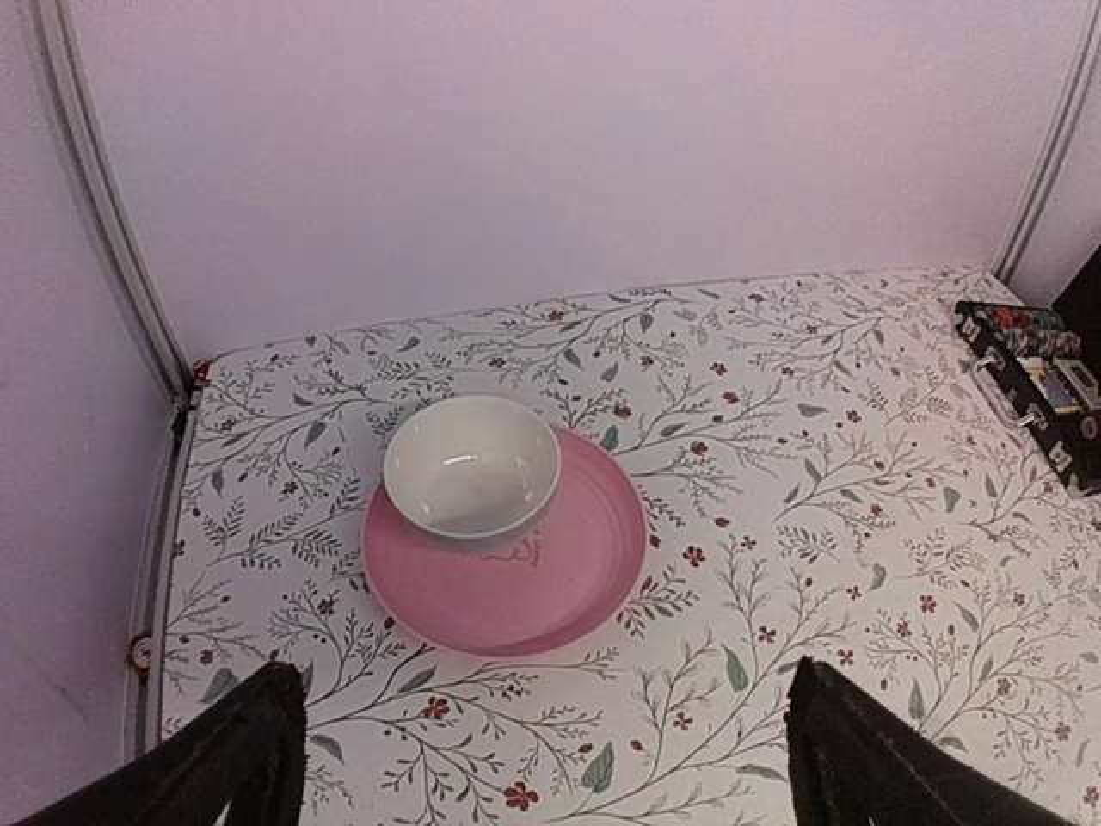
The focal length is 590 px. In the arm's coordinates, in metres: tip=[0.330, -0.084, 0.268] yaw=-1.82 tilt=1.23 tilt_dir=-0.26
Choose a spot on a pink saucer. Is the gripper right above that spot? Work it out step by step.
Pink saucer: at (577, 585)
Going straight down, the gripper lands at: (530, 820)
Gap right in the image ≈ 0.029 m
Gap up in the image ≈ 0.157 m
Image right, in the arm's axes = (cos(yaw), sin(yaw)) = (cos(-1.82), sin(-1.82)) = (-0.247, -0.969)
Image up, in the arm's axes = (-sin(yaw), cos(yaw)) = (0.969, -0.247)
Move = gap right × image right + gap up × image up = 0.029 × (-0.247, -0.969) + 0.157 × (0.969, -0.247) = (0.145, -0.067) m
New position = tip + move = (0.330, -0.084) + (0.145, -0.067) = (0.475, -0.151) m
Distance to move = √(0.145² + (-0.067)²) = 0.160 m
Lined up (within 0.02 m)? 0.160 ≥ 0.02, so no
